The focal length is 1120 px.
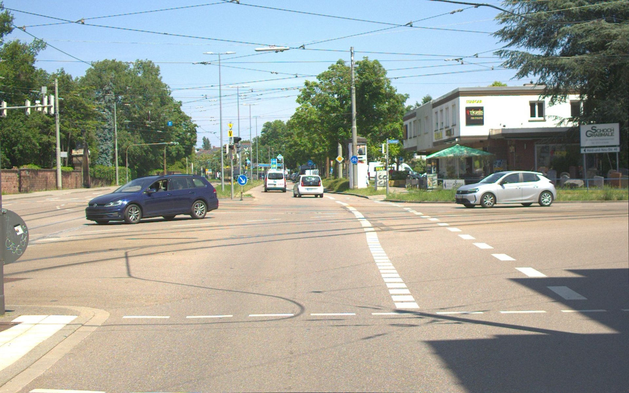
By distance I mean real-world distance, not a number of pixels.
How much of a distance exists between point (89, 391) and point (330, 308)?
16.3ft

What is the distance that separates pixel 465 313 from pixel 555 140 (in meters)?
57.0

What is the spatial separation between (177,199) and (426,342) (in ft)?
84.8

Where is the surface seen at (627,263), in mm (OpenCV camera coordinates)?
(5007, 1122, 17862)

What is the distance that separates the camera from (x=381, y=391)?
7.95 meters

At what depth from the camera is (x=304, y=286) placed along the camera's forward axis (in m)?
14.9

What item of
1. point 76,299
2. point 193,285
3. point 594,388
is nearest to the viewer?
point 594,388

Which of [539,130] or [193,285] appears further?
[539,130]

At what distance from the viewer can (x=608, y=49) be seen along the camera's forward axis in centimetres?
6449

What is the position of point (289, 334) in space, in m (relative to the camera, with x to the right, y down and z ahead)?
(-0.22, 1.33, 10.58)

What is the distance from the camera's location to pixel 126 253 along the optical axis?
68.7 ft

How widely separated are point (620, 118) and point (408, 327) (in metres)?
55.2

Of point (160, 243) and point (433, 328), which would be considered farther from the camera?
point (160, 243)

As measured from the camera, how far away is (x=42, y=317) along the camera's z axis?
11708 mm

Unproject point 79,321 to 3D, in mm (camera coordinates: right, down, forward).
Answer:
(-2394, 1318, 11554)

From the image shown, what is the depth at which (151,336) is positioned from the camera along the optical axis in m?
10.6

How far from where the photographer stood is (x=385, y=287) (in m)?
14.7

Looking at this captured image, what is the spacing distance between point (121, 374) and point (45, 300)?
528 cm

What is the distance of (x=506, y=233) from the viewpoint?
26.0m

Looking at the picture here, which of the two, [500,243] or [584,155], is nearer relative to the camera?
[500,243]

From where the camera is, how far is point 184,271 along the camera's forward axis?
56.3 feet

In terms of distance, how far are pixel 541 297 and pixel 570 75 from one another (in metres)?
52.2

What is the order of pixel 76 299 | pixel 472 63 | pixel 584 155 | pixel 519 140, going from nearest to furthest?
pixel 76 299 → pixel 472 63 → pixel 584 155 → pixel 519 140
